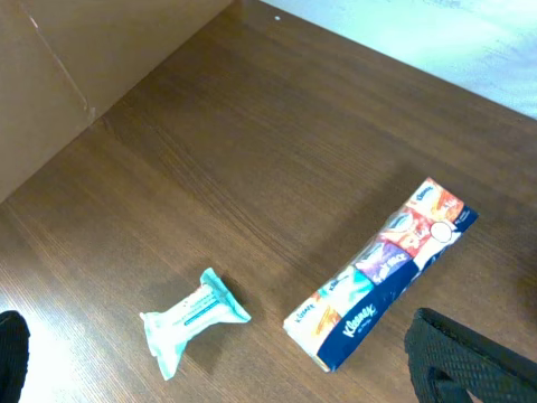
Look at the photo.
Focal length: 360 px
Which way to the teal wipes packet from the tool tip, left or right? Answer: Left for the teal wipes packet.
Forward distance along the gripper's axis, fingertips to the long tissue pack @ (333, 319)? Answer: 234 millimeters.
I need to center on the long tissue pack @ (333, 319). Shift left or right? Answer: Right for the long tissue pack @ (333, 319).
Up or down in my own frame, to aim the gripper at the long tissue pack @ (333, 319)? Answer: It's down.
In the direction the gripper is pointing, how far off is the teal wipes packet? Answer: 266 millimeters along the approach axis.
